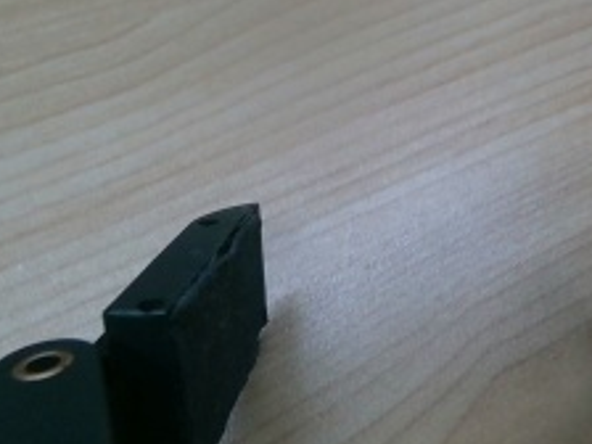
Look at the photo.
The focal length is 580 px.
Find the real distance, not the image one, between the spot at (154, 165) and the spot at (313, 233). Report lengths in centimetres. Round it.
approximately 4 cm
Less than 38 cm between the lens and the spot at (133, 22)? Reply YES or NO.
YES
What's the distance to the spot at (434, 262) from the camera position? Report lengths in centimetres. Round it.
approximately 11 cm
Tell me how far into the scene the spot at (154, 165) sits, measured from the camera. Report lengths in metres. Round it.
approximately 0.13 m
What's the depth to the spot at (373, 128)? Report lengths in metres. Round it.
approximately 0.13 m
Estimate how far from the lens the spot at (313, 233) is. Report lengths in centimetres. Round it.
approximately 12 cm
